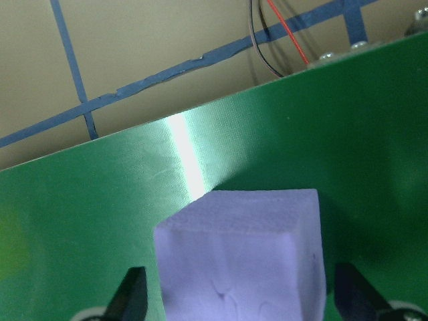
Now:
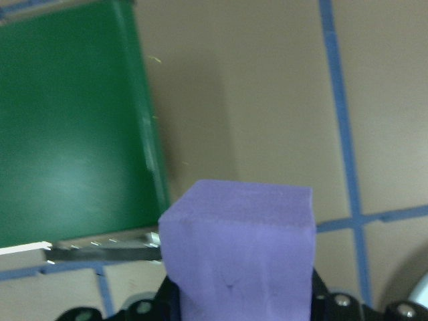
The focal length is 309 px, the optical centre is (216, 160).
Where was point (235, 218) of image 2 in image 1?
moved
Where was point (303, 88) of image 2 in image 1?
out of view
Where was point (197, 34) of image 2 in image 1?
out of view
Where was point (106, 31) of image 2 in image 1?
out of view
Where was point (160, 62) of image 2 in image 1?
out of view
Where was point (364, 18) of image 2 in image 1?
out of view
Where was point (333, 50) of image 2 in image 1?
out of view
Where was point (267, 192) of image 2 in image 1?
moved
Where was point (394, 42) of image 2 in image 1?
out of view
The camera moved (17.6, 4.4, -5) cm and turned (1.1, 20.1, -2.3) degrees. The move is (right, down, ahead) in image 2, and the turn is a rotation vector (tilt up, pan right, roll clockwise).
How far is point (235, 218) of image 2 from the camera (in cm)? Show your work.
Match in image 1: it moved, so can't triangulate
Depth by eye ≈ 12.0 cm
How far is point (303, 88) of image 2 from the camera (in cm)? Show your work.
Match in image 1: out of view, so can't triangulate
Depth by eye ≈ 26.1 cm
